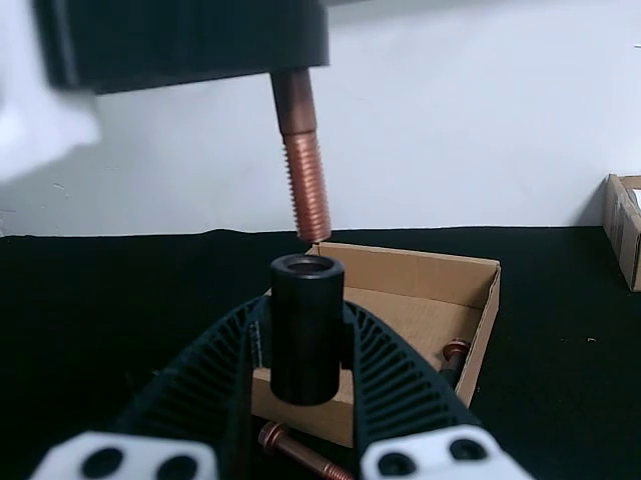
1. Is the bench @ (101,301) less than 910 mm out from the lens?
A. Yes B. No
A
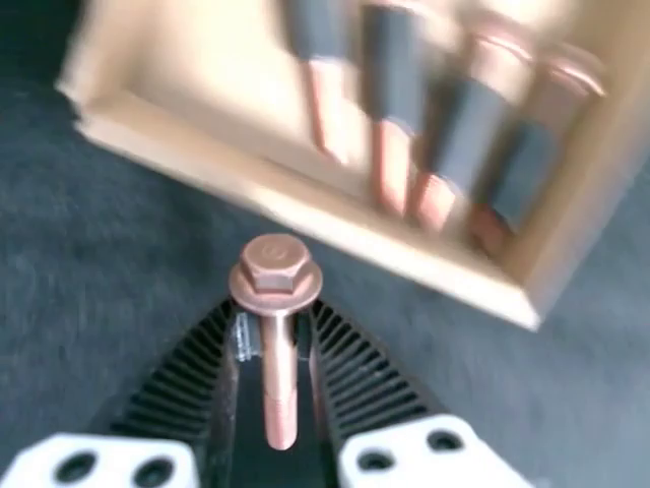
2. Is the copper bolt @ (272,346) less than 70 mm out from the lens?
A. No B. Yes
A
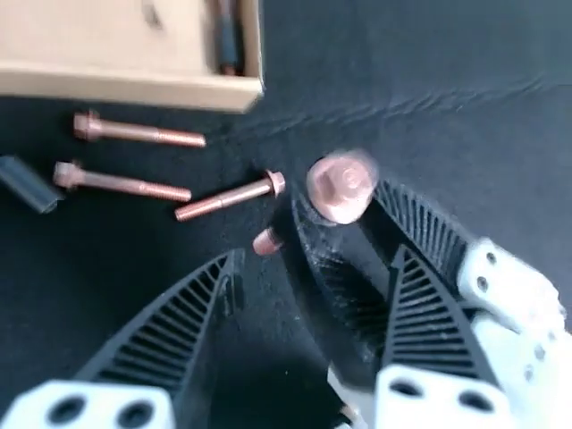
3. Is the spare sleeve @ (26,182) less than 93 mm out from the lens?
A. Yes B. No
B
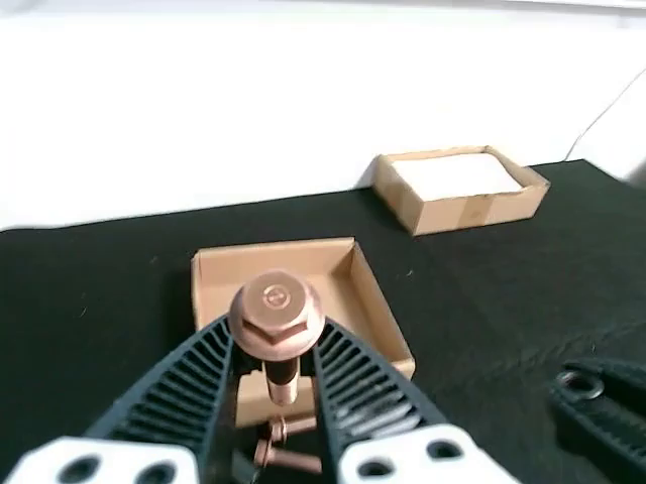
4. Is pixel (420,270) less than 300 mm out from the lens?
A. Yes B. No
B
